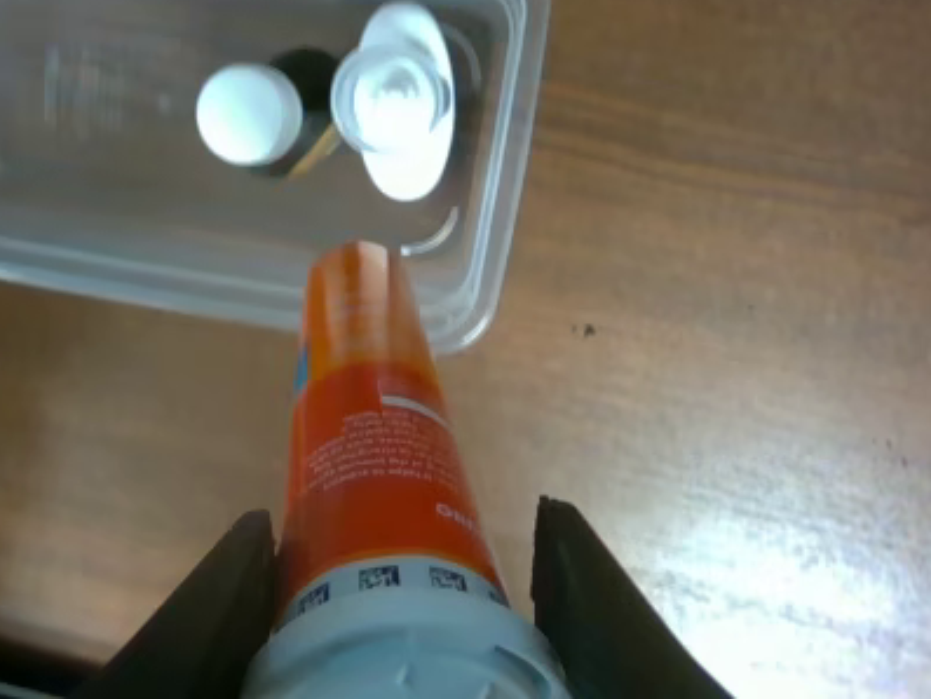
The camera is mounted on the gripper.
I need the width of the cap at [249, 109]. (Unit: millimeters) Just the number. 32
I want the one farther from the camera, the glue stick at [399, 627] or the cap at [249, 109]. cap
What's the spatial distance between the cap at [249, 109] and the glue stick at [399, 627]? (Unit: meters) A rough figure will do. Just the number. 0.19
